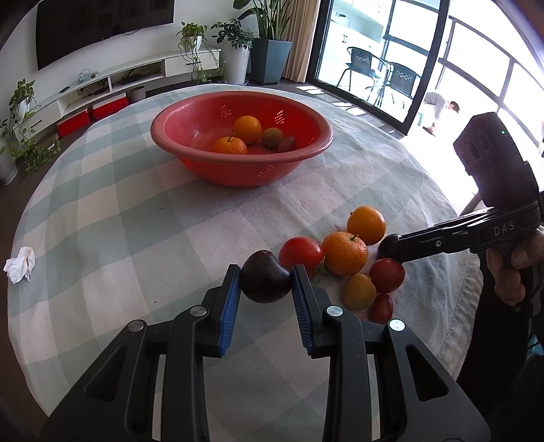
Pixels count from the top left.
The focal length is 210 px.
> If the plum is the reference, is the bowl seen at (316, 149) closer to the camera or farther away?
farther
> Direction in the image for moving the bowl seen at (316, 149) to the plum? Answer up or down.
down
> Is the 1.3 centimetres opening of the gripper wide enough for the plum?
No.
